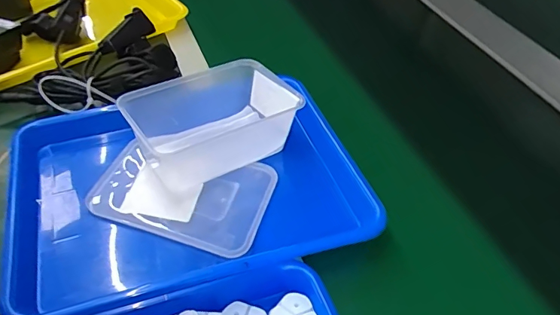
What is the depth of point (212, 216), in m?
0.446
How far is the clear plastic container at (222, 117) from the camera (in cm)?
47.8
